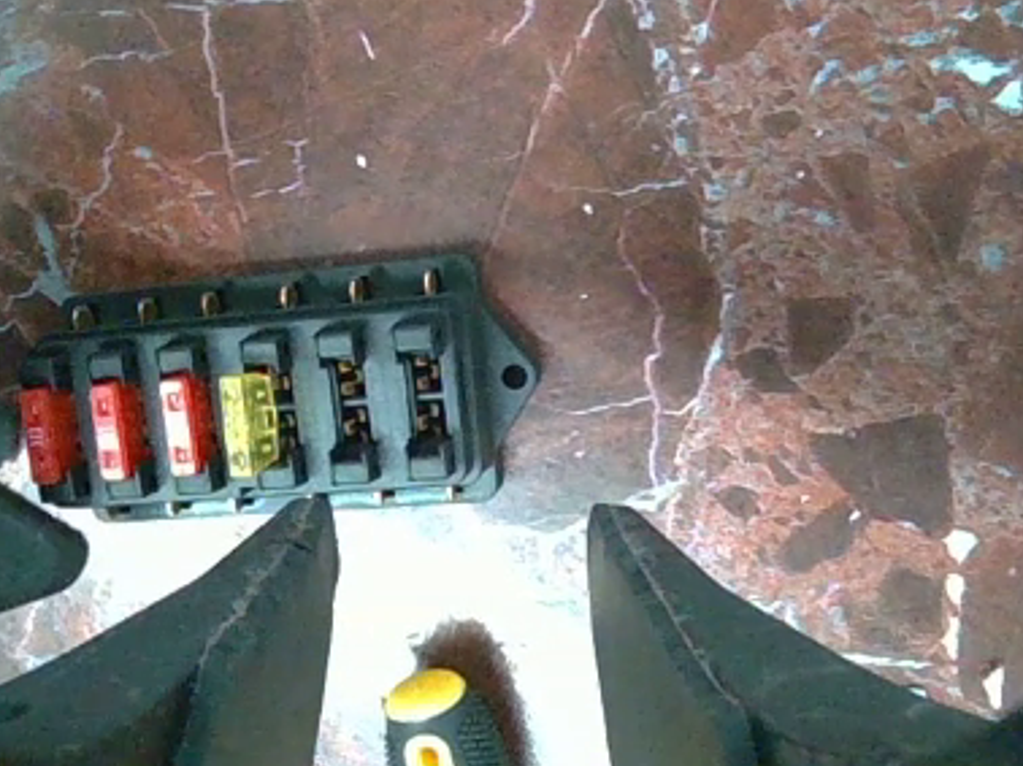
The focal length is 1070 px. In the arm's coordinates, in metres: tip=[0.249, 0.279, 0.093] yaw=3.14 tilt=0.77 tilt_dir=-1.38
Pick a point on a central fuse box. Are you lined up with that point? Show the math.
Central fuse box: at (366, 385)
Where the gripper would land if lowered straight down: (502, 441)
Error right in the picture ~ -0.024 m
Error up in the picture ~ 0.012 m
Picture right, in the arm's axes = (cos(yaw), sin(yaw)) = (cos(3.14), sin(3.14)) = (-1.000, 0.002)
Picture up, in the arm's axes = (-sin(yaw), cos(yaw)) = (-0.002, -1.000)
Move = error right * picture right + error up * picture up = -0.024 * (-1.000, 0.002) + 0.012 * (-0.002, -1.000) = (0.024, -0.012) m
Goal = tip + move = (0.249, 0.279) + (0.024, -0.012) = (0.273, 0.267) m
Distance to move = sqrt(0.024**2 + (-0.012)**2) = 0.027 m
Lined up (within 0.02 m)? 0.027 >= 0.02, so no
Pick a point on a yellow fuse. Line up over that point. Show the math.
Yellow fuse: at (247, 396)
Where the gripper would land if lowered straight down: (502, 441)
Error right in the picture ~ -0.045 m
Error up in the picture ~ 0.011 m
Picture right, in the arm's axes = (cos(yaw), sin(yaw)) = (cos(3.14), sin(3.14)) = (-1.000, 0.002)
Picture up, in the arm's axes = (-sin(yaw), cos(yaw)) = (-0.002, -1.000)
Move = error right * picture right + error up * picture up = -0.045 * (-1.000, 0.002) + 0.011 * (-0.002, -1.000) = (0.045, -0.011) m
Goal = tip + move = (0.249, 0.279) + (0.045, -0.011) = (0.294, 0.268) m
Distance to move = sqrt(0.045**2 + (-0.011)**2) = 0.046 m
Lined up to begin with (within 0.02 m)? 0.046 >= 0.02, so no
